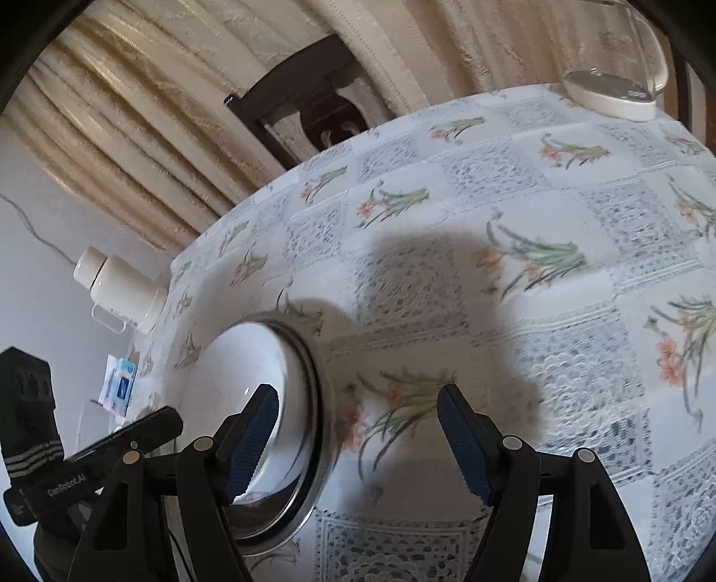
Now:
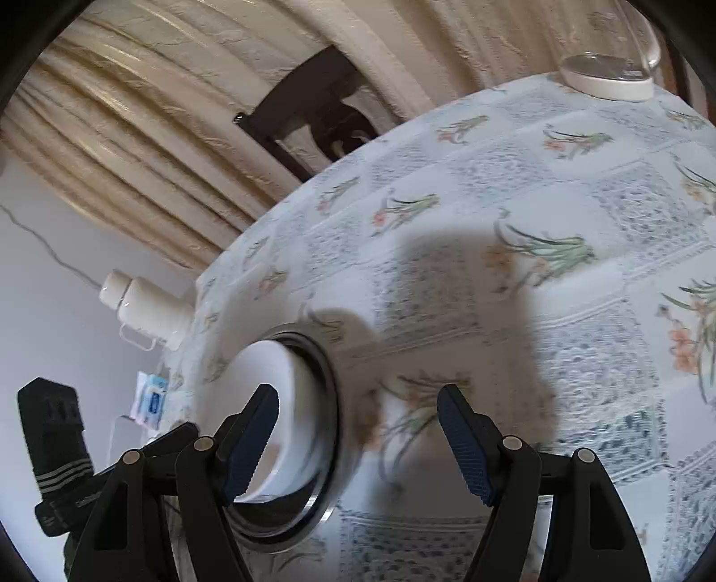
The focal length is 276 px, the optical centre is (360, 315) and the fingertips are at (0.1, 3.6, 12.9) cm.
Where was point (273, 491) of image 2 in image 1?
[261, 491]
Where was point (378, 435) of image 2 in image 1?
[357, 433]
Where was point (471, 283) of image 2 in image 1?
[459, 282]
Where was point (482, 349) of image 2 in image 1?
[469, 349]
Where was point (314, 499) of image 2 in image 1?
[293, 499]
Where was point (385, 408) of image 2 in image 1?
[364, 405]
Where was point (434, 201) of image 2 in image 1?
[424, 196]
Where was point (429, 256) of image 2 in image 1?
[417, 251]
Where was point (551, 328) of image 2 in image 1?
[540, 333]
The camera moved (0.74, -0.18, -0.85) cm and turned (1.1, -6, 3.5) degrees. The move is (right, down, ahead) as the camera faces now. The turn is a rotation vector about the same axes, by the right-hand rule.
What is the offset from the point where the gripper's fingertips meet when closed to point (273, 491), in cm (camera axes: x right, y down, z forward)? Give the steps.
Match in image 1: (261, 491)
Lens distortion: too large to triangulate
Depth by eye ~ 12.1 cm
Right of the camera ~ -4.7 cm
Down from the camera ~ 9.5 cm
From the fingertips = (right, down, depth) - fingertips = (-4.7, 9.5, 12.1) - (0.1, 3.6, 12.9) = (-4.8, 5.9, -0.8) cm
Between the fingers? no
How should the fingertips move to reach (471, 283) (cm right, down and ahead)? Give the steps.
Match in image 1: (459, 282)
Lens distortion: too large to triangulate
Depth by eye ~ 17.6 cm
Right of the camera ~ 7.5 cm
Down from the camera ~ -2.1 cm
From the fingertips = (right, down, depth) - fingertips = (7.5, -2.1, 17.6) - (0.1, 3.6, 12.9) = (7.4, -5.7, 4.7) cm
Between the fingers? no
